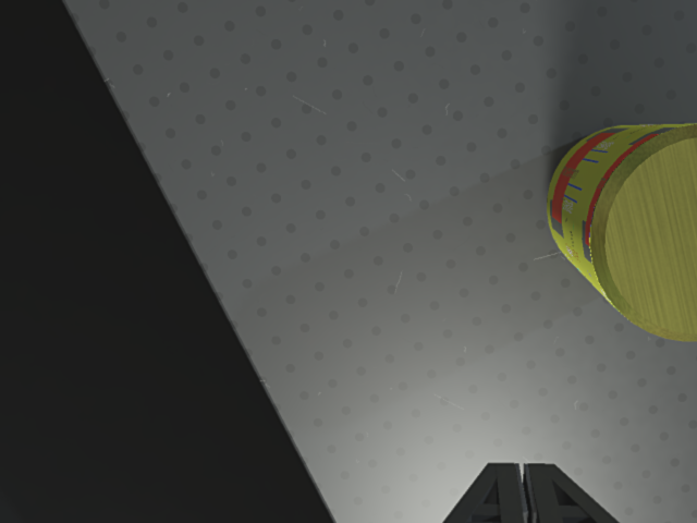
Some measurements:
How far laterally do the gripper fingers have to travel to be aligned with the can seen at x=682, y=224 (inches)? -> 2.4 in right
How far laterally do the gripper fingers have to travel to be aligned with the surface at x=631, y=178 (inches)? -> 1.7 in right
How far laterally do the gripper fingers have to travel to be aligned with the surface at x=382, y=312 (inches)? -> 2.0 in left
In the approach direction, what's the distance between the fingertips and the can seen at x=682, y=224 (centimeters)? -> 11.9 cm
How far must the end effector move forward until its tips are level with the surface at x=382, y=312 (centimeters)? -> 22.8 cm
